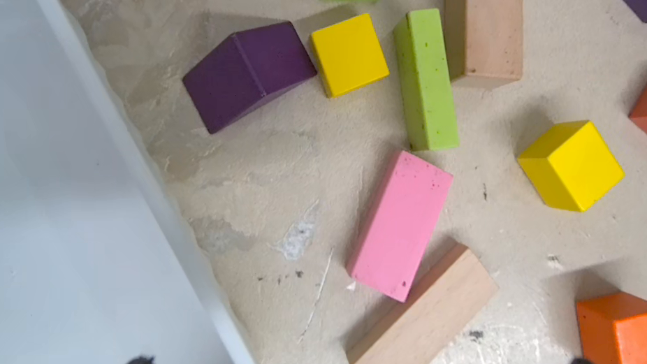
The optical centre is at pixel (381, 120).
(1) The camera defines the axes x right, y down, z forward. What's the position of the purple bricks relative to it in cm?
Solution: [-4.7, -1.6, 19.6]
